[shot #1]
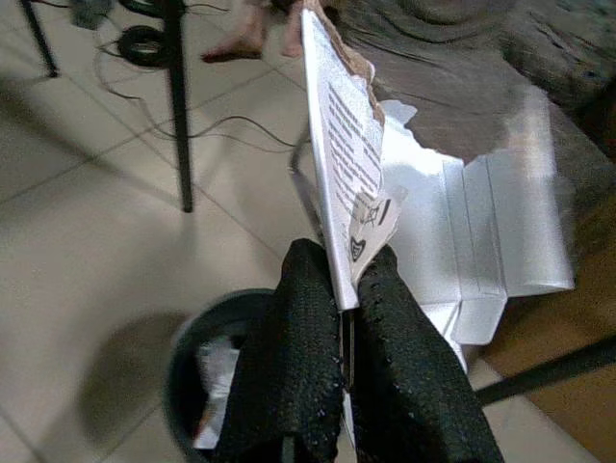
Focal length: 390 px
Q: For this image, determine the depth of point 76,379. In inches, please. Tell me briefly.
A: Estimated at 25.8 inches.
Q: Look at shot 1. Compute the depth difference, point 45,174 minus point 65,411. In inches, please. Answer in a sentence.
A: Point 45,174 is 8.6 inches farther back.
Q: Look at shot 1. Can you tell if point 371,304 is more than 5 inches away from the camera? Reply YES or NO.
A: NO.
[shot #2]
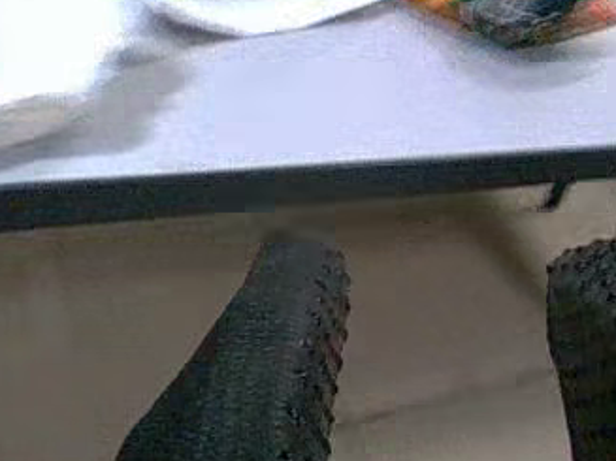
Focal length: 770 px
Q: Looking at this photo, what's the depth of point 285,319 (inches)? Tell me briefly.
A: 3.0 inches, roughly.
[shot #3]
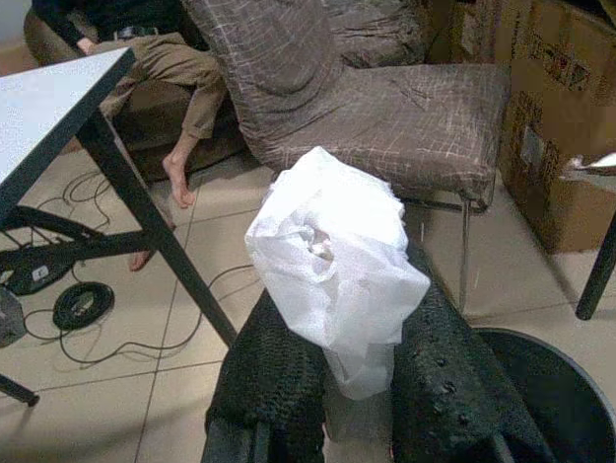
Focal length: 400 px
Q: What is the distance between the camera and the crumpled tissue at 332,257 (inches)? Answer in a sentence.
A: Its depth is about 2.6 inches.
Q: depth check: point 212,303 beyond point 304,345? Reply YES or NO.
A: YES.
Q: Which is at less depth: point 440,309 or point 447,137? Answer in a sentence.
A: The nearer one is point 440,309.
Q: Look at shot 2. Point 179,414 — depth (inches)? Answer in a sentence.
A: It's 2.6 inches away.
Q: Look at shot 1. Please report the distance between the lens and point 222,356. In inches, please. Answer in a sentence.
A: I'd estimate 23.0 inches.
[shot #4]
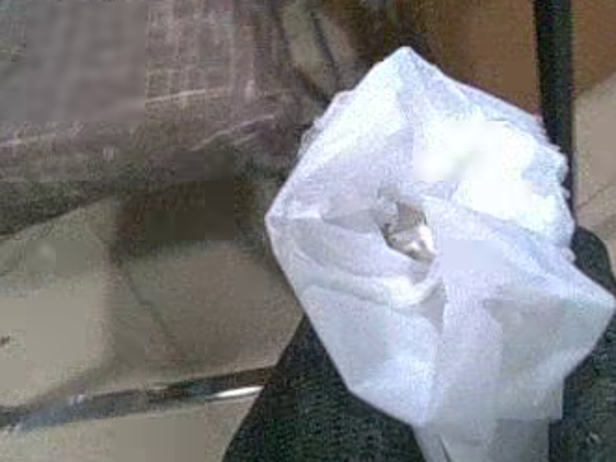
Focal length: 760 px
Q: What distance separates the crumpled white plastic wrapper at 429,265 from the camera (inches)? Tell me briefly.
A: Estimated at 2.6 inches.
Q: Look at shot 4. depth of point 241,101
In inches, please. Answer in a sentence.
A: It's 19.4 inches away.
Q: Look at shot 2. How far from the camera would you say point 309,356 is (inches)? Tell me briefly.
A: Roughly 2.9 inches from the viewpoint.
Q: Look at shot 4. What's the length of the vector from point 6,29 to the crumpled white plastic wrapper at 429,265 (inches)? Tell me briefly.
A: 24.5 inches
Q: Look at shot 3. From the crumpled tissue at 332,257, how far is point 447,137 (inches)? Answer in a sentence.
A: My estimate is 26.0 inches.
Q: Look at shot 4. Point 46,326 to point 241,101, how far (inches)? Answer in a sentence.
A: That's roughly 22.2 inches.
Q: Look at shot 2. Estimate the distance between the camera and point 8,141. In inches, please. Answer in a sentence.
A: Its depth is about 8.1 inches.
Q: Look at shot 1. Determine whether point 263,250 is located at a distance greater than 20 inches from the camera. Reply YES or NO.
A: YES.
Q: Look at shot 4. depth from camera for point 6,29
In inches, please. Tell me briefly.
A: Maybe 24.2 inches.
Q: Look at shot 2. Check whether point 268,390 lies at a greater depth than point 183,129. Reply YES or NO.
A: NO.
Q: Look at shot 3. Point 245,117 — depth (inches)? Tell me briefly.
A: 29.2 inches, roughly.
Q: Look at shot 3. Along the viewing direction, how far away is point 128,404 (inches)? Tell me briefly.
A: About 34.7 inches.
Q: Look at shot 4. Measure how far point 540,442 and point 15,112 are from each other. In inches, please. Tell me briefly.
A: Around 21.4 inches.
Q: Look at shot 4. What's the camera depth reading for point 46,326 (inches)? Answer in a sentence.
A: The camera is 37.4 inches from point 46,326.
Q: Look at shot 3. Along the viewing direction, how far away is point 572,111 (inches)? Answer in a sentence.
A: Its depth is about 29.5 inches.
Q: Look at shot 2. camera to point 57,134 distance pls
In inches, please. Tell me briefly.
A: Looks like 8.4 inches.
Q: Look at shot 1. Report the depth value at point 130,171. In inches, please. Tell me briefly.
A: Looks like 35.1 inches.
